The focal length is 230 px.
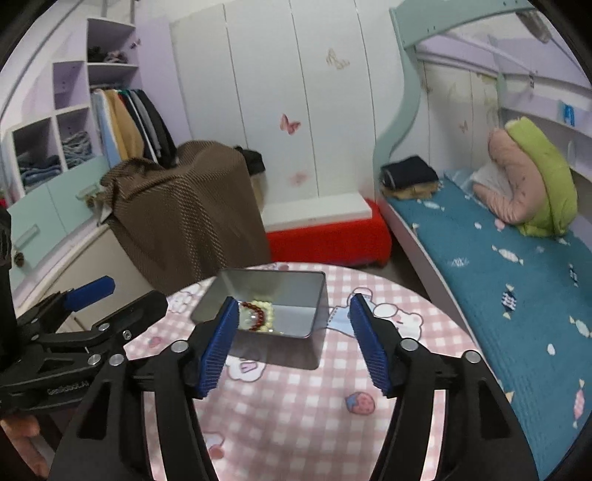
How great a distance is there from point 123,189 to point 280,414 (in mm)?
957

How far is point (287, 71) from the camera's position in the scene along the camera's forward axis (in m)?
1.065

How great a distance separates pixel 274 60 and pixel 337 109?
499mm

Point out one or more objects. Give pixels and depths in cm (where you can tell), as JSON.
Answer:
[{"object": "pink checked cloth", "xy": [296, 407], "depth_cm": 19.5}, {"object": "open silver metal tin", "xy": [314, 296]}, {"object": "blue mattress", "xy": [500, 281]}, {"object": "brown cloth-draped box", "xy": [192, 207], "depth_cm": 71.2}]

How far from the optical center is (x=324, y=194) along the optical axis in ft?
4.925

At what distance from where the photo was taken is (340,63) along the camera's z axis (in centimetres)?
101.8

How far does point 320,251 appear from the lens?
4.259 feet

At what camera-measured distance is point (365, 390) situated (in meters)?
0.196

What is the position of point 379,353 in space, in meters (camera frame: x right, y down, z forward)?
(0.032, 0.039, 0.073)

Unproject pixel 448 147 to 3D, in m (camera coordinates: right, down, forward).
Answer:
(1.107, -0.693, 1.220)

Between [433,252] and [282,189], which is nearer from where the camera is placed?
[433,252]

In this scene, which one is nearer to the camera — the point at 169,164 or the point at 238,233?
the point at 238,233

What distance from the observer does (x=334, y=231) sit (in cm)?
122.7

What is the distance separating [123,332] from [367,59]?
157.3 centimetres

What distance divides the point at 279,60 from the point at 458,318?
5.025ft

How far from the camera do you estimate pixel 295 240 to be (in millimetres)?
1265

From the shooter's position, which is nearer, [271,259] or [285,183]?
[271,259]

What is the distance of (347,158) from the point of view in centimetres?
135.7
